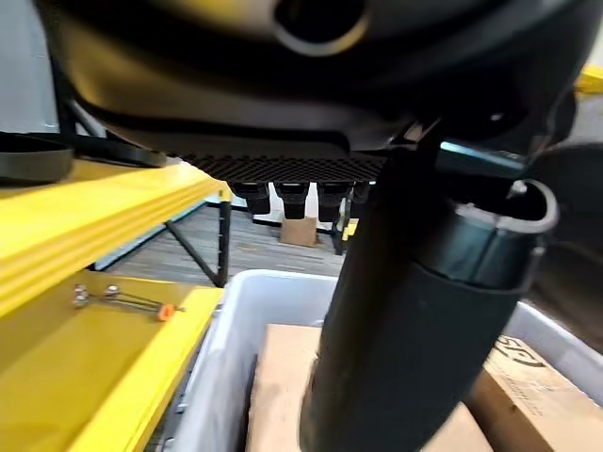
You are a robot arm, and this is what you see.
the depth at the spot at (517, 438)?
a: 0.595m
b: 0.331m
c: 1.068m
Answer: b
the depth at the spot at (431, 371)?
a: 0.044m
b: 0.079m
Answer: b
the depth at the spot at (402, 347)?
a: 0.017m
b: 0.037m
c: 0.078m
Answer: c
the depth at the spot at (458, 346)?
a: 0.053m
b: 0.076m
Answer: b
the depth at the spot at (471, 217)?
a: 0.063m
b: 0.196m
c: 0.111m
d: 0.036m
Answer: a
